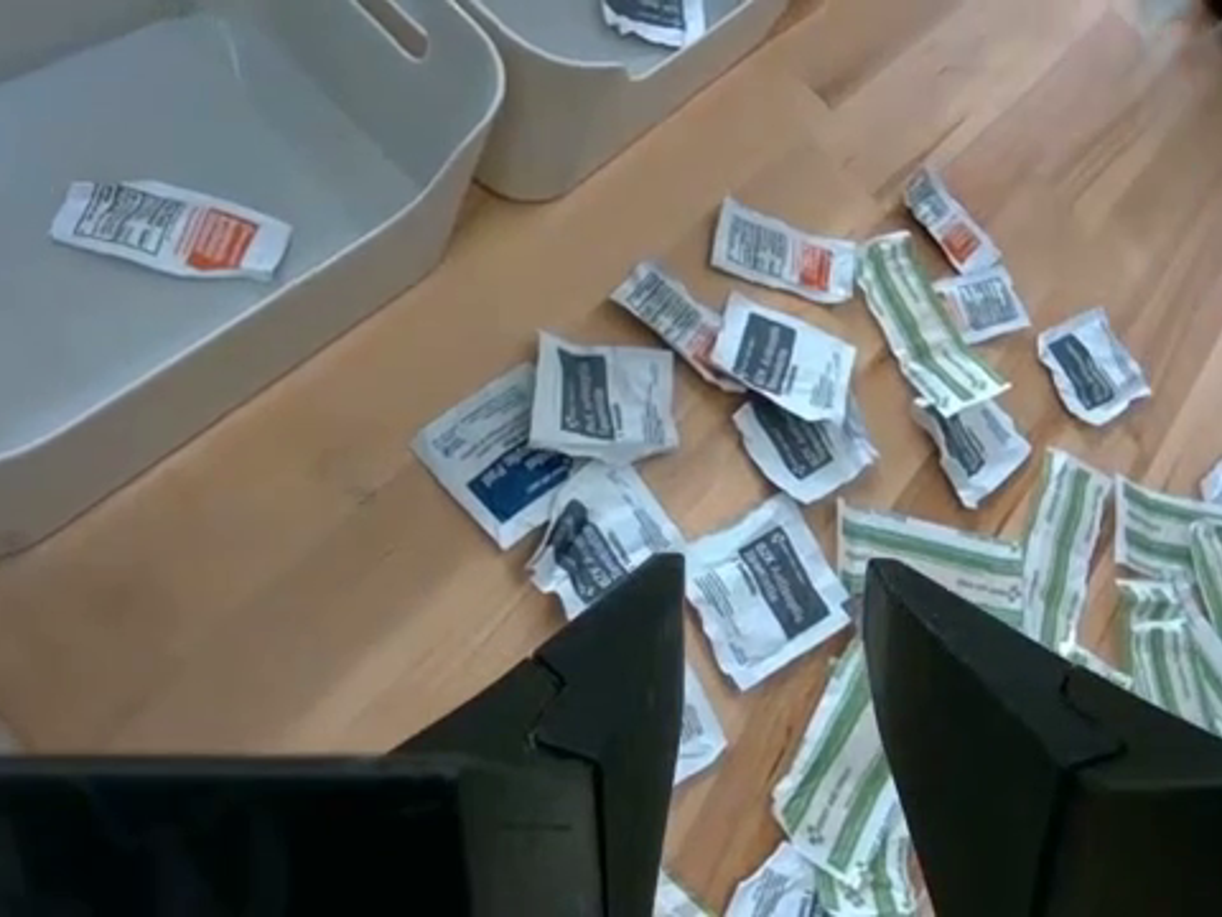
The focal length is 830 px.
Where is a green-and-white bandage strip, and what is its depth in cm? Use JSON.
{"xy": [948, 373], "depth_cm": 34.9}
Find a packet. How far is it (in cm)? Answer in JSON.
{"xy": [151, 225], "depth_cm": 25.5}
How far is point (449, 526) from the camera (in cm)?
26.2
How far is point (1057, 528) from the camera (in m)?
0.35
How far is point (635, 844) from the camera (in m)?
0.07
